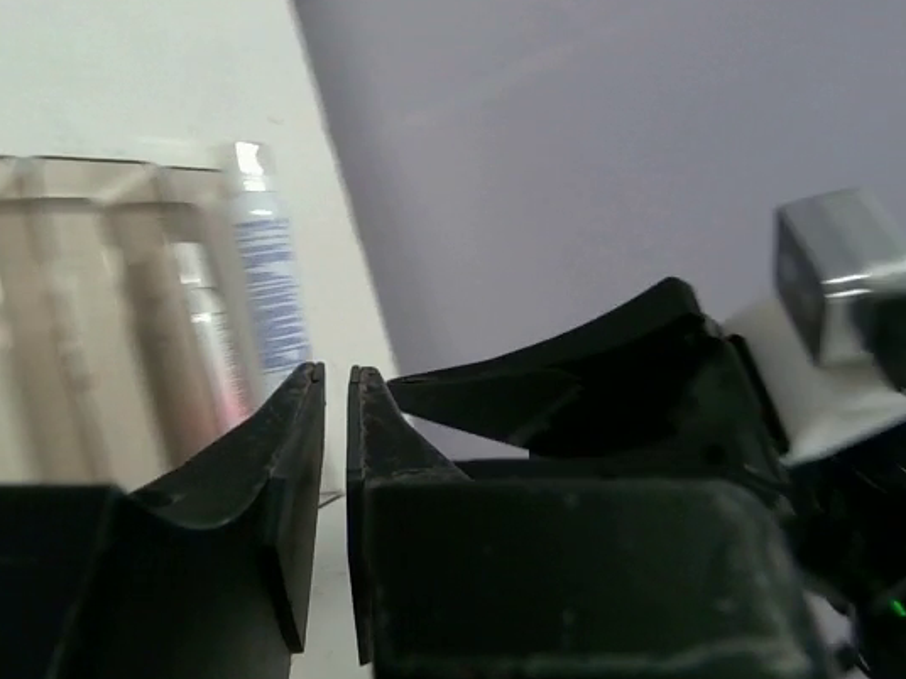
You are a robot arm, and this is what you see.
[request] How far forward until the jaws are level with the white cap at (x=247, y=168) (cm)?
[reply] 24.0
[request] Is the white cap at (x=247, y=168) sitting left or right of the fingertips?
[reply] left
